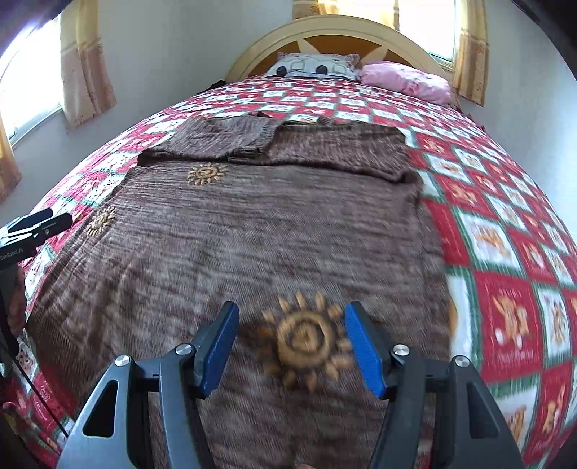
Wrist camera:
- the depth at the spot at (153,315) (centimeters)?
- About 13.0 cm.
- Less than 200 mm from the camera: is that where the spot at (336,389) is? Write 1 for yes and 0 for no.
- 1
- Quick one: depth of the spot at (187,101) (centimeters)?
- About 77.4 cm.
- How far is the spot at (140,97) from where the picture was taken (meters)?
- About 1.112 m.
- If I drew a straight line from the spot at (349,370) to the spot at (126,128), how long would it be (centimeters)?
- About 187.2 cm.
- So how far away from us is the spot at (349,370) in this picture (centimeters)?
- About 10.3 cm.
